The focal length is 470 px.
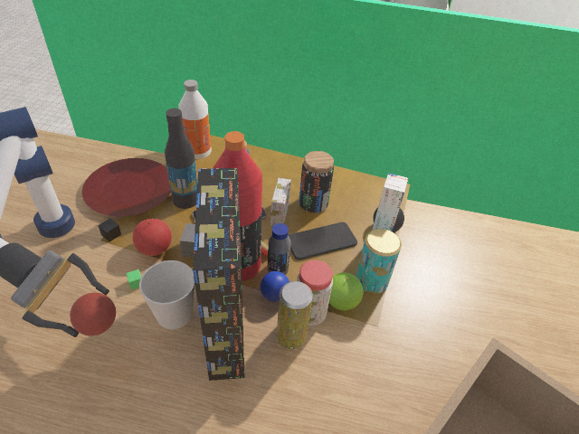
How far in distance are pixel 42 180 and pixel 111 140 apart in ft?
2.700

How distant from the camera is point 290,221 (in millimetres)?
1033

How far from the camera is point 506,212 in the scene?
1.488 m

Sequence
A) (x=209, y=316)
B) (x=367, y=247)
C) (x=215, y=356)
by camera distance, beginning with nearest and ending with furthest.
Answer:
(x=209, y=316)
(x=215, y=356)
(x=367, y=247)

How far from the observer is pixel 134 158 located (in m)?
1.132

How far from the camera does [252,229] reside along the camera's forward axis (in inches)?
32.25

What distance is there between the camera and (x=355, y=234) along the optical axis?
1.014 metres

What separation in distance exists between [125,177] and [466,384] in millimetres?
842

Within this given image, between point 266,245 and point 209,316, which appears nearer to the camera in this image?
point 209,316

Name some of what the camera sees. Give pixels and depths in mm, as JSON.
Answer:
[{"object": "block", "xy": [134, 278], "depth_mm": 871}, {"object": "box", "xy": [390, 202], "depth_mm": 864}, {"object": "bottle", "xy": [180, 162], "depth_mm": 948}, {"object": "can", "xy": [293, 315], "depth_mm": 732}]

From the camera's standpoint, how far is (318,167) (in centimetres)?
96.2

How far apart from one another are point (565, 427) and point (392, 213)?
42.8cm

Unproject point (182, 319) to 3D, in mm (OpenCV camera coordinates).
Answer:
(-187, 179, 811)

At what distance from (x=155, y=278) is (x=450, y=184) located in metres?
1.008

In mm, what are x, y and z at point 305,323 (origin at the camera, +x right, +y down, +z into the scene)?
(26, 174, 762)

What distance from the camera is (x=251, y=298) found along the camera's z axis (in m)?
0.883

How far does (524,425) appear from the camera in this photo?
0.739m

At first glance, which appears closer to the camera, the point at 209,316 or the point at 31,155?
the point at 209,316
